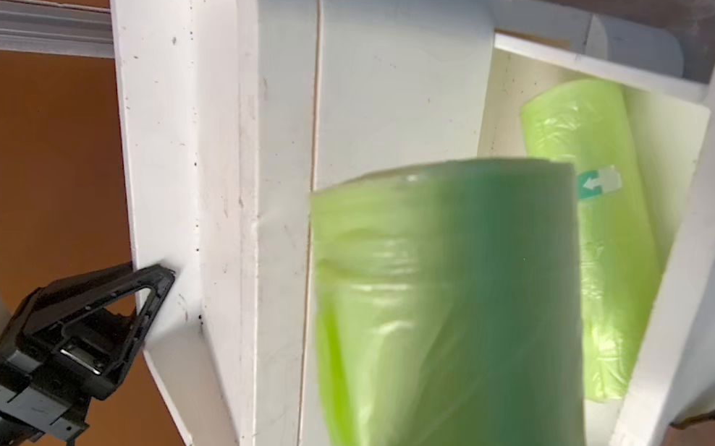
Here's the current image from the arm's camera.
I need the actual distance from the light green roll seen at (449, 320) to the spot at (389, 43), not the on-screen one.
A) 0.305 m B) 0.131 m C) 0.466 m D) 0.200 m
B
How far apart, point to point, are the spot at (278, 54) and the spot at (343, 8)?
A) 0.026 m B) 0.041 m
A
the depth at the spot at (278, 54)?
A) 0.272 m B) 0.167 m
B
